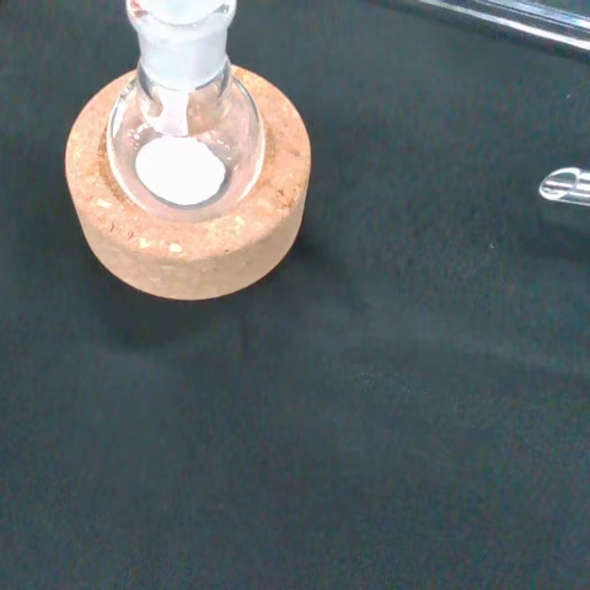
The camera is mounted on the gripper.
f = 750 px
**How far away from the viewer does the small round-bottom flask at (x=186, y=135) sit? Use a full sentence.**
The range from the camera to the small round-bottom flask at (x=186, y=135) is 221 mm.

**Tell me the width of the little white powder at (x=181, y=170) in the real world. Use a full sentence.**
Side to side, the width of the little white powder at (x=181, y=170) is about 28 mm.

